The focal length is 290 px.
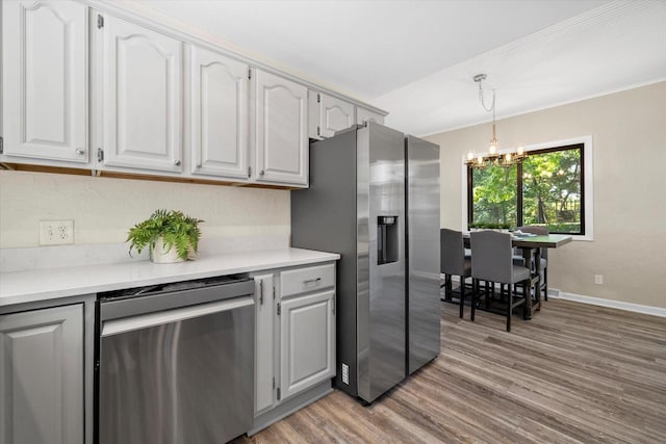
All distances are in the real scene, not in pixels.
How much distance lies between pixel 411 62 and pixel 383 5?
0.83m

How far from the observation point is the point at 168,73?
1590 millimetres

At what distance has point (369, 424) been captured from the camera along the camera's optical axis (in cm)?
163

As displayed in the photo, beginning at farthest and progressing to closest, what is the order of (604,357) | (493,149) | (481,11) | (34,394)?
(493,149) → (604,357) → (481,11) → (34,394)

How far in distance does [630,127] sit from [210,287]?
4.84 m

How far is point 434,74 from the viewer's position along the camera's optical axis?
9.87 feet

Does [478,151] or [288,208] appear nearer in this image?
[288,208]

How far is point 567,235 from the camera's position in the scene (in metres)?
3.96

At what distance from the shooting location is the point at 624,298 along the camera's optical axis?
352cm

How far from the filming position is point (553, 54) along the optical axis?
274cm

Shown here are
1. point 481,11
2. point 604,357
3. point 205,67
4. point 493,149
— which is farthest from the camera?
point 493,149

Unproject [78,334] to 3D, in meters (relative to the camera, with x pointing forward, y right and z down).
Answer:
(1.08, -0.95, 0.42)

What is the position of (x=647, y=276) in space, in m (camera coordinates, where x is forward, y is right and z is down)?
(3.37, 3.67, 0.63)

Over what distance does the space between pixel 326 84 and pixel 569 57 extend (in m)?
2.38

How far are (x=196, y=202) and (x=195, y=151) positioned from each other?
44 cm

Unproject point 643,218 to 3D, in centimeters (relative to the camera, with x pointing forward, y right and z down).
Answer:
(338, 363, -4)

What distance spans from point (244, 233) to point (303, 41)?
1621 mm

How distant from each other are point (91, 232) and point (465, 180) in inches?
195

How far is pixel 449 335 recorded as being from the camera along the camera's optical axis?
9.32 ft

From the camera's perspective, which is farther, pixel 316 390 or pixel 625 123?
pixel 625 123

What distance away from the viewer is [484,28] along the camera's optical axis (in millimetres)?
2207

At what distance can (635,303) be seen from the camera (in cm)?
345

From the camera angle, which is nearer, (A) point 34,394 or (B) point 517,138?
(A) point 34,394
